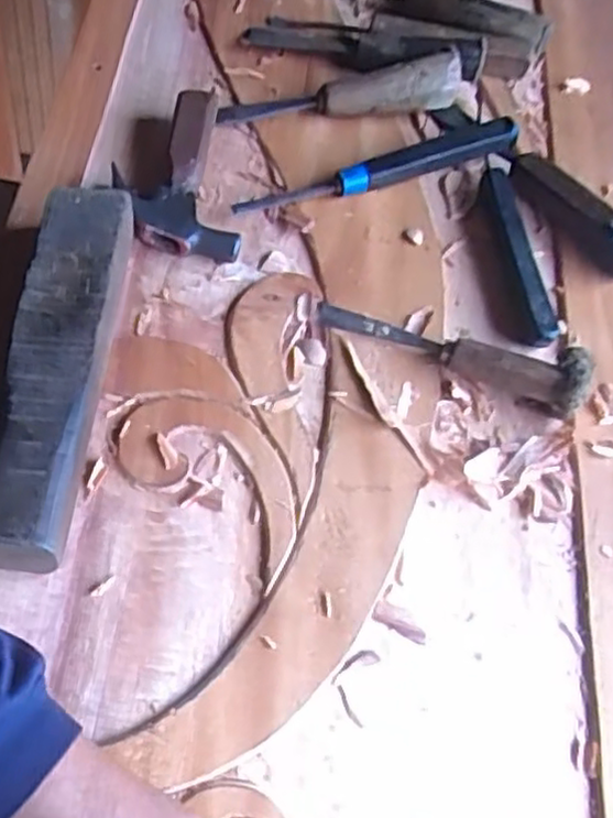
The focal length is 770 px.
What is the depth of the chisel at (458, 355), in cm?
50.8
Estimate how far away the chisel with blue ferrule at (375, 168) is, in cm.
58.4
